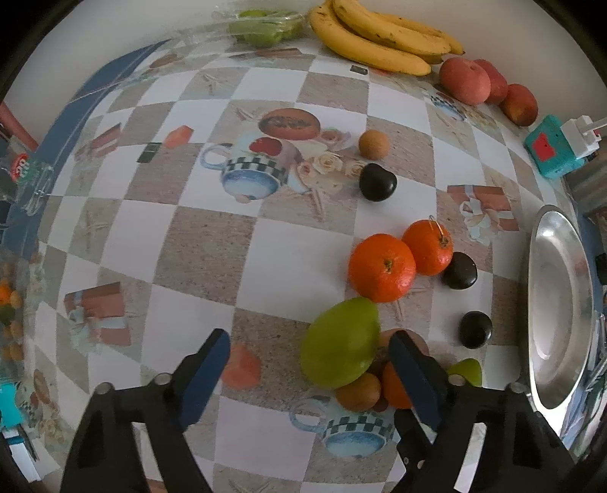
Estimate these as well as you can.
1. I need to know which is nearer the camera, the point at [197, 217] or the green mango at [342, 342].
Looking at the point at [197, 217] and the green mango at [342, 342], what sits nearer the lens is the green mango at [342, 342].
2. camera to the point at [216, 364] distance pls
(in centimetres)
The point at [216, 364] lies at roughly 8.6 centimetres from the camera.
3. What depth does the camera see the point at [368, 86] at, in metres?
The distance between the lens and the point at [368, 86] is 0.189 metres.
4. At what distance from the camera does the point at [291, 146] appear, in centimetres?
Along the camera's viewing axis, the point at [291, 146] is 17.0 centimetres out.
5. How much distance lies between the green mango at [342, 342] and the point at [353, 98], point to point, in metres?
The point at [353, 98] lies at a distance from the green mango at [342, 342] of about 0.220 metres.
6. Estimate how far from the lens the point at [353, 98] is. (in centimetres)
The camera is separated from the point at [353, 98] by 18.4 centimetres.
